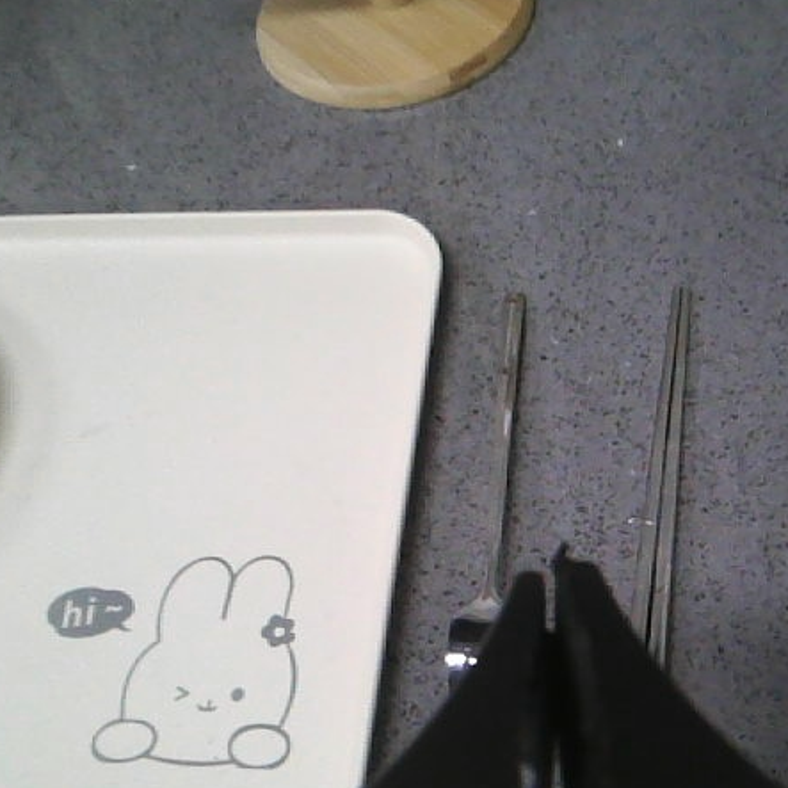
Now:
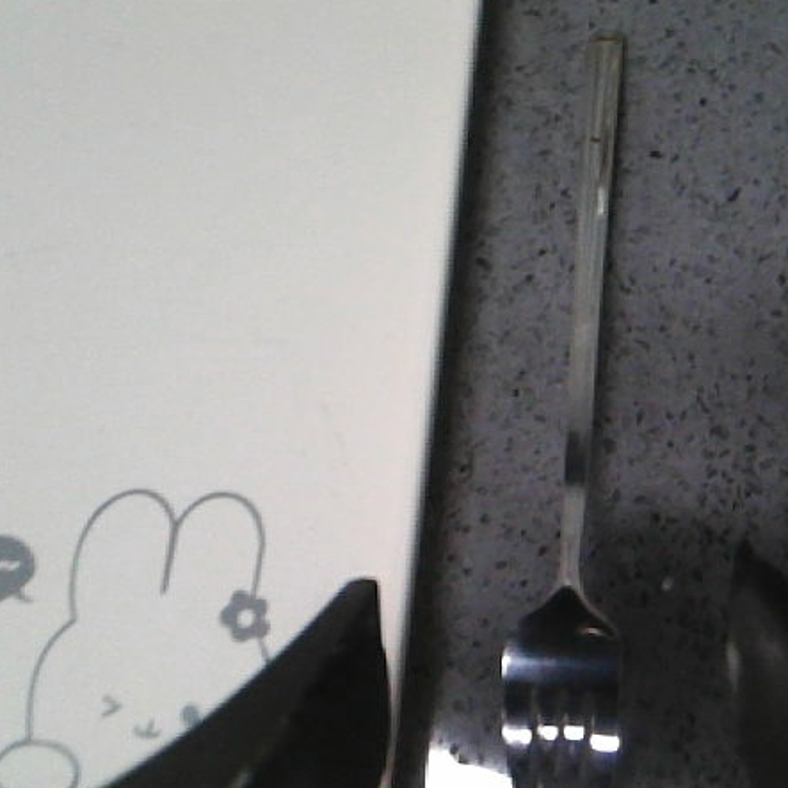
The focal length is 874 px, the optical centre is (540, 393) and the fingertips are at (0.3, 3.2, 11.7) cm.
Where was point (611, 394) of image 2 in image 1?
[517, 490]
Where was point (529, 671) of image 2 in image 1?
[462, 654]
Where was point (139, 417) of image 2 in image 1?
[212, 513]
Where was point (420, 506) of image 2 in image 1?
[397, 554]
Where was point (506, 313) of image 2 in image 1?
[453, 446]
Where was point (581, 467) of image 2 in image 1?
[497, 532]
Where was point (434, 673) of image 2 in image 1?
[403, 660]
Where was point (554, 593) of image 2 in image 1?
[479, 607]
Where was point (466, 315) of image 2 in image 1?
[428, 448]
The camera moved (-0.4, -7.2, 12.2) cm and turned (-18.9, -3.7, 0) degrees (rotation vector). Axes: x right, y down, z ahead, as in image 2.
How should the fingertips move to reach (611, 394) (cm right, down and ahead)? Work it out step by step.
Same point in image 1: (517, 490)
Lens distortion: small
Without the rotation = (517, 490) rotated by (18.9, 3.7, 0) degrees = (574, 198)
Disparity in y = 198 - 394 = -196 px
Pixels from centre = 198 - 393 = -195 px
Depth = (focal length × move down - pixels from centre × move ahead) / disparity = (874 × (-7.2) - (-195) × 12.2) / (-196) = (-6292.8 - (-2379)) / (-196) = -3913.8 / (-196) = 20.0 cm
Right of the camera = (x - centre x) × depth / focal length = (611 - 540) × 20.0 / 874 = 1.6 cm
Down from the camera = (y - centre y) × depth / focal length = (394 - 393) × 20.0 / 874 = 0.0 cm
From the fingertips = (right, down, depth) - fingertips = (1.6, 0.0, 20.0) - (0.3, 3.2, 11.7) = (1.3, -3.2, 8.3) cm
Is that point where the fingertips would close? no
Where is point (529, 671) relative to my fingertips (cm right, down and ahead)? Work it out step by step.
Same point in image 1: (462, 654)
Lens distortion: small
Without the rotation = (462, 654) rotated by (18.9, 3.7, 0) degrees = (521, 358)
Disparity in y = 358 - 671 = -313 px
Pixels from centre = 358 - 393 = -35 px
Depth = (focal length × move down - pixels from centre × move ahead) / disparity = (874 × (-7.2) - (-35) × 12.2) / (-313) = (-6292.8 - (-427)) / (-313) = -5865.8 / (-313) = 18.7 cm
Right of the camera = (x - centre x) × depth / focal length = (529 - 540) × 18.7 / 874 = -0.2 cm
Down from the camera = (y - centre y) × depth / focal length = (671 - 393) × 18.7 / 874 = 5.9 cm
From the fingertips = (right, down, depth) - fingertips = (-0.2, 5.9, 18.7) - (0.3, 3.2, 11.7) = (-0.5, 2.7, 7.0) cm
Is that point where the fingertips would close? no
